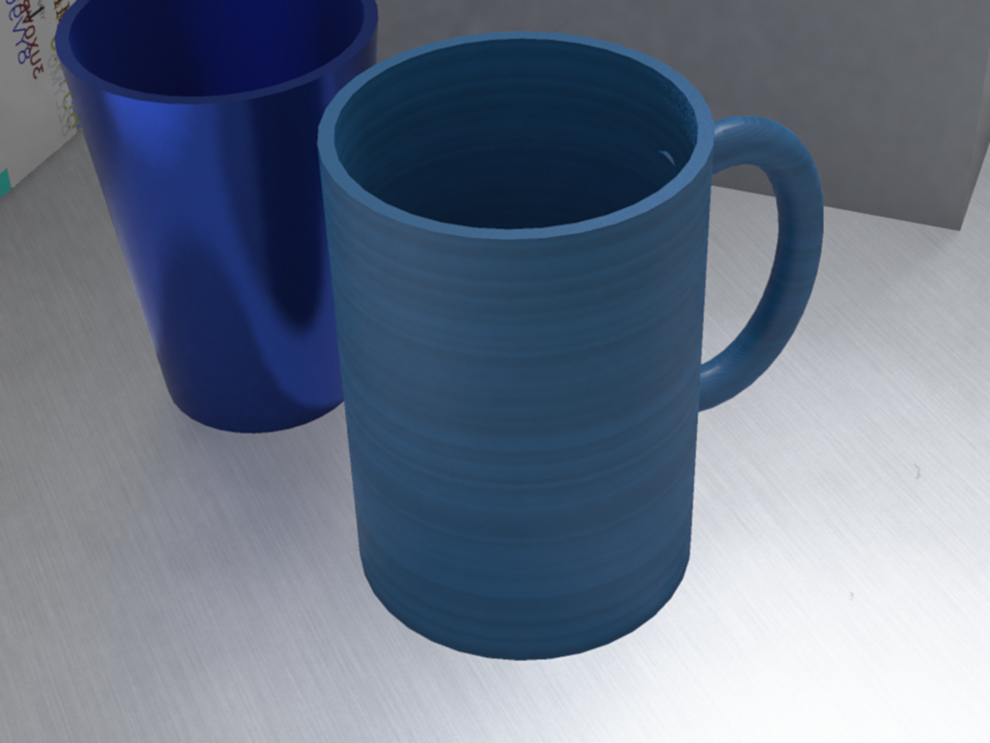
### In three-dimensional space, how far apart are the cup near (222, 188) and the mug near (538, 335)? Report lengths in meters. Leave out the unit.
0.094

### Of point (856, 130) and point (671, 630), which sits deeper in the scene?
point (856, 130)

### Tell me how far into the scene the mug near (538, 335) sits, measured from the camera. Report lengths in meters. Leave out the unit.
0.324

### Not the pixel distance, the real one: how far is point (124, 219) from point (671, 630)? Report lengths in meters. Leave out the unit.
0.150

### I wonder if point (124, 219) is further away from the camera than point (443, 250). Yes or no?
Yes.

